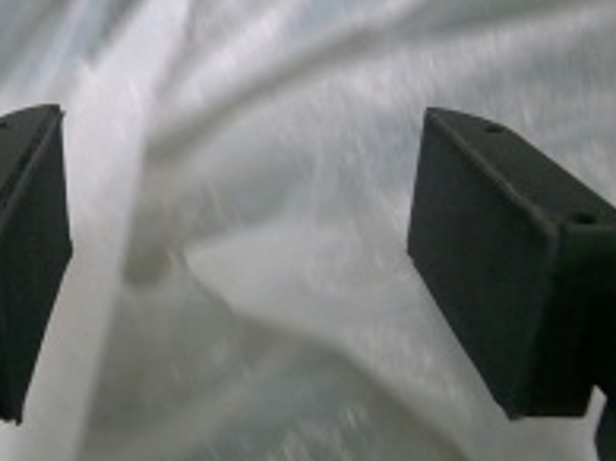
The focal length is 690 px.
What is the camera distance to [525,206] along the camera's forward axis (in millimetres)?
86

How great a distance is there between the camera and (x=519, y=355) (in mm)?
88

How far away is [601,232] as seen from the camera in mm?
81

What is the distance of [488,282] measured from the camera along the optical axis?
0.310 feet

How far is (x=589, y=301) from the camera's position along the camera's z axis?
0.083m

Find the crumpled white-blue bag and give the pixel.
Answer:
(241, 39)

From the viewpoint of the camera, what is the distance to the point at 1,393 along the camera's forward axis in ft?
0.254

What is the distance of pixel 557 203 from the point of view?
0.280 ft

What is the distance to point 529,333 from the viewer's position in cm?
8.6
